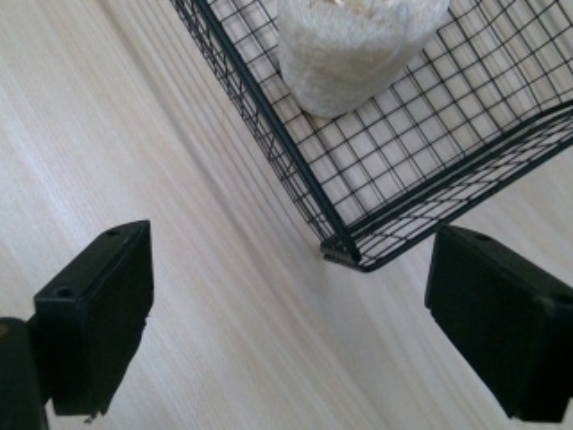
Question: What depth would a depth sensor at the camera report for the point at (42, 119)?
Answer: It's about 20.0 cm away.

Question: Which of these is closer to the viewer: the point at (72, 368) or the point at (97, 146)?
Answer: The point at (72, 368).

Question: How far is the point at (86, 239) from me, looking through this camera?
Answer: 20.0 cm from the camera.

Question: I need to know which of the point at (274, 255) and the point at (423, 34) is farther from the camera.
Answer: The point at (274, 255).

